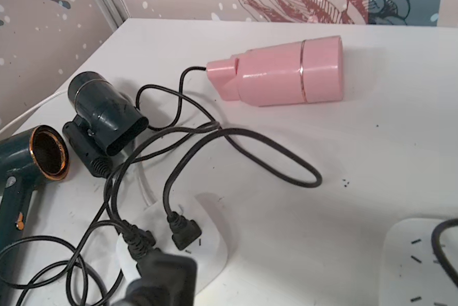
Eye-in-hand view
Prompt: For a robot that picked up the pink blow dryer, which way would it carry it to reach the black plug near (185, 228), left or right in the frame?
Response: left

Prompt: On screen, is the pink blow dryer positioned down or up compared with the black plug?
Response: up

